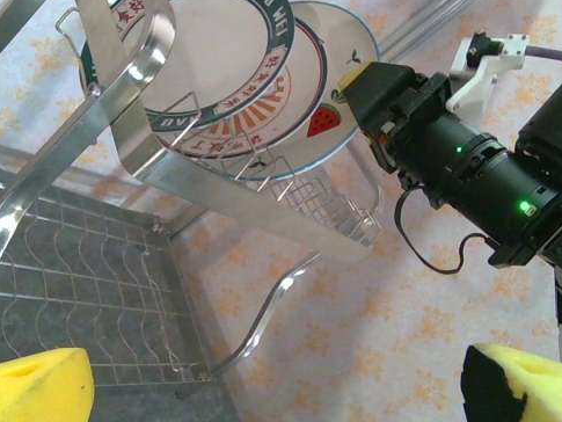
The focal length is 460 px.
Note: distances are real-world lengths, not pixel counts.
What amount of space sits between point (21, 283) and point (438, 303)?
567mm

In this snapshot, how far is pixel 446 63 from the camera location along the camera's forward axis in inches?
29.07

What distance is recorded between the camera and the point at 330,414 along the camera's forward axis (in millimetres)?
745

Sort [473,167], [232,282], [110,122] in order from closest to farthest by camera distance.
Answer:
[110,122]
[473,167]
[232,282]

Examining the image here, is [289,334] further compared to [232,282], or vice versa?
[232,282]

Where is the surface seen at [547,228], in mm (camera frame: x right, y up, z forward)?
(168, -11, 289)

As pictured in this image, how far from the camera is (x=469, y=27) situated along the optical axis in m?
0.726

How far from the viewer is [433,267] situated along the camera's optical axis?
700 mm

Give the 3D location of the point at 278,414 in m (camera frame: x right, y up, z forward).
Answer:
(-0.004, -0.349, 0.788)

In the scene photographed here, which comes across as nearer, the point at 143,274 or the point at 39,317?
the point at 39,317

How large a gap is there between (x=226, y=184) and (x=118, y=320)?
37.1 centimetres

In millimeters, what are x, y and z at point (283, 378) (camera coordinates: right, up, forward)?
(4, -290, 795)

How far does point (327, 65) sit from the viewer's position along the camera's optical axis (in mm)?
435

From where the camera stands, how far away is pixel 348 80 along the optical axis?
378 mm

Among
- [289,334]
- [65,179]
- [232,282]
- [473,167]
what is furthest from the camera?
[232,282]

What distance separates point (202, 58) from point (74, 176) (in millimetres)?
428

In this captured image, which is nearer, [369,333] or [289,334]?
[369,333]

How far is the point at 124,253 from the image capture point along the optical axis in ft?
2.263

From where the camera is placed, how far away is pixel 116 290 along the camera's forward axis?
63.2 cm

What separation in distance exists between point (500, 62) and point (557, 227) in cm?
14.4

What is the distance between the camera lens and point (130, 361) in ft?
1.903

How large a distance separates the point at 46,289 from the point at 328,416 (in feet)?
1.567

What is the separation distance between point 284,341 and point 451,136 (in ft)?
1.854
